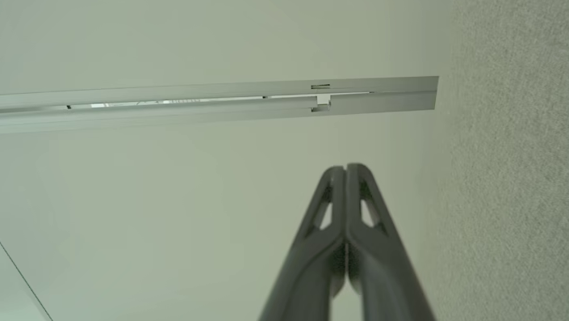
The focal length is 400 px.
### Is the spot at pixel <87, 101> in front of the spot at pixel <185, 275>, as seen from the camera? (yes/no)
Yes

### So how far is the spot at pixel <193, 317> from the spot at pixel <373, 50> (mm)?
782 millimeters

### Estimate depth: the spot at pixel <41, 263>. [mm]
930 millimeters

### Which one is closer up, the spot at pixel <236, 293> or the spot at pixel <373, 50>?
The spot at pixel <373, 50>

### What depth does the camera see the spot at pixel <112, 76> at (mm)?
741 millimeters

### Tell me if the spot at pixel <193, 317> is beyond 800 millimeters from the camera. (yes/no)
Yes

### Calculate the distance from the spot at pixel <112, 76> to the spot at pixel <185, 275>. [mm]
473 millimeters

